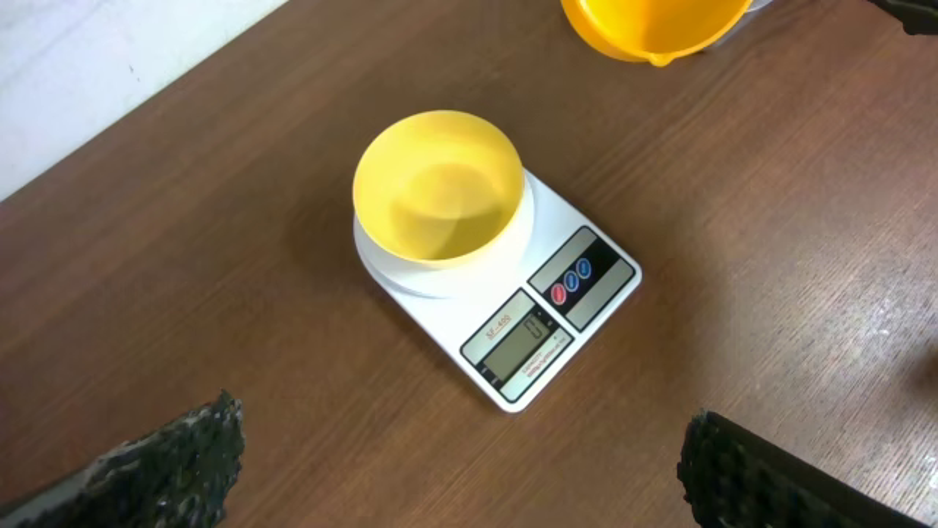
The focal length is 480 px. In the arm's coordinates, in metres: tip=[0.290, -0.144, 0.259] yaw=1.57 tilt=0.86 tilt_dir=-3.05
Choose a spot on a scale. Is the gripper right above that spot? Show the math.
Scale: pixel (509, 310)
Going straight down, the gripper lands at: (504, 455)
Error right in the picture ≈ 0.007 m
Error up in the picture ≈ 0.101 m
Picture right, in the arm's axes = (cos(yaw), sin(yaw)) = (cos(1.57), sin(1.57)) = (0.001, 1.000)
Picture up, in the arm's axes = (-sin(yaw), cos(yaw)) = (-1.000, 0.001)
Move = error right · picture right + error up · picture up = 0.007 · (0.001, 1.000) + 0.101 · (-1.000, 0.001) = (-0.101, 0.007) m
New position = tip + move = (0.290, -0.144) + (-0.101, 0.007) = (0.189, -0.137) m
Length of the move = √((-0.101)² + 0.007²) = 0.101 m
Lined up (within 0.02 m)? 0.101 ≥ 0.02, so no
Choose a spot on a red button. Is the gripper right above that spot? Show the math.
Red button: pixel (559, 294)
Going straight down, the gripper lands at: (504, 455)
Error right in the picture ≈ 0.045 m
Error up in the picture ≈ 0.114 m
Picture right, in the arm's axes = (cos(yaw), sin(yaw)) = (cos(1.57), sin(1.57)) = (0.001, 1.000)
Picture up, in the arm's axes = (-sin(yaw), cos(yaw)) = (-1.000, 0.001)
Move = error right · picture right + error up · picture up = 0.045 · (0.001, 1.000) + 0.114 · (-1.000, 0.001) = (-0.114, 0.045) m
New position = tip + move = (0.290, -0.144) + (-0.114, 0.045) = (0.176, -0.099) m
Length of the move = √((-0.114)² + 0.045²) = 0.123 m
Lined up (within 0.02 m)? 0.123 ≥ 0.02, so no
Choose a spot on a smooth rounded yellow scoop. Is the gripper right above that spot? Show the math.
Smooth rounded yellow scoop: pixel (437, 189)
Going straight down, the gripper lands at: (504, 455)
Error right in the picture ≈ -0.047 m
Error up in the picture ≈ 0.194 m
Picture right, in the arm's axes = (cos(yaw), sin(yaw)) = (cos(1.57), sin(1.57)) = (0.001, 1.000)
Picture up, in the arm's axes = (-sin(yaw), cos(yaw)) = (-1.000, 0.001)
Move = error right · picture right + error up · picture up = -0.047 · (0.001, 1.000) + 0.194 · (-1.000, 0.001) = (-0.194, -0.047) m
New position = tip + move = (0.290, -0.144) + (-0.194, -0.047) = (0.096, -0.191) m
Length of the move = √((-0.194)² + (-0.047)²) = 0.200 m
Lined up (within 0.02 m)? 0.200 ≥ 0.02, so no
